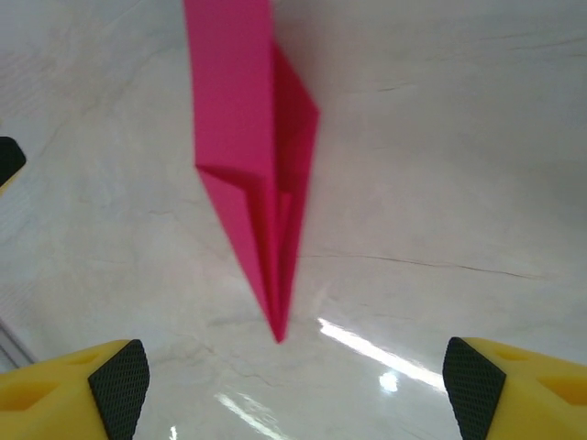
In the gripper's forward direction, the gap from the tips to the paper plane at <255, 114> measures 0.12 m.
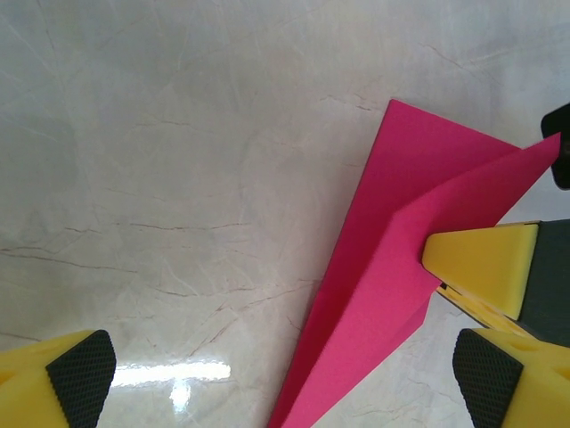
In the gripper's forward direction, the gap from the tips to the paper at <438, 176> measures 0.10 m.
